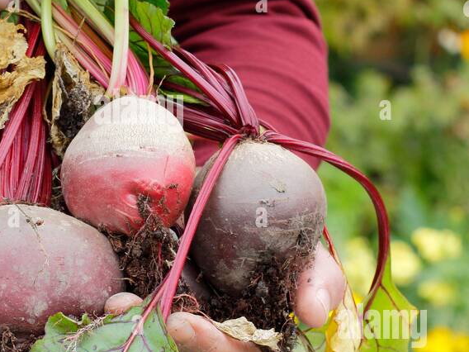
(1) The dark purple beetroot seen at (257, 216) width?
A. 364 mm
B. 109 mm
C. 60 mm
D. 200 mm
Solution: C
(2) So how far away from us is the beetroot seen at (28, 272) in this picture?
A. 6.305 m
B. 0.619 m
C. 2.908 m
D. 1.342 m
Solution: B
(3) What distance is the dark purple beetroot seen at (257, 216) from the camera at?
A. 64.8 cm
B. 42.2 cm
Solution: A
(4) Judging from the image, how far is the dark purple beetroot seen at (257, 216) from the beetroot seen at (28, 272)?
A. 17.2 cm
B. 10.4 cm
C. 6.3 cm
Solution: B
